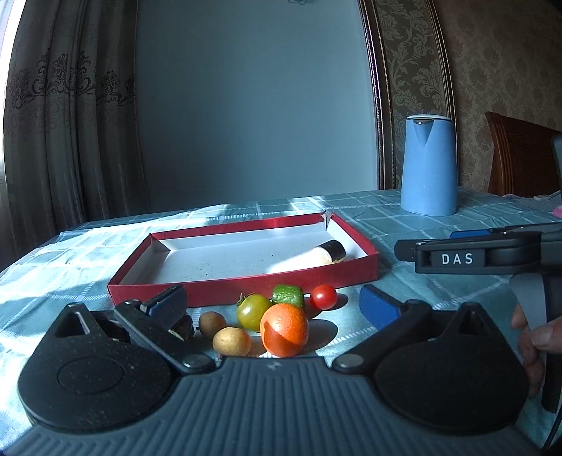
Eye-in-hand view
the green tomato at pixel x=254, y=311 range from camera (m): 0.217
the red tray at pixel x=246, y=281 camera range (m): 0.259
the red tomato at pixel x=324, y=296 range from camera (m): 0.246
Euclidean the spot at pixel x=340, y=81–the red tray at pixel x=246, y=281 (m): 1.144
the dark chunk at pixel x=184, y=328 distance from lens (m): 0.198
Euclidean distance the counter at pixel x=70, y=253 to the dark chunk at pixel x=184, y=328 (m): 0.429
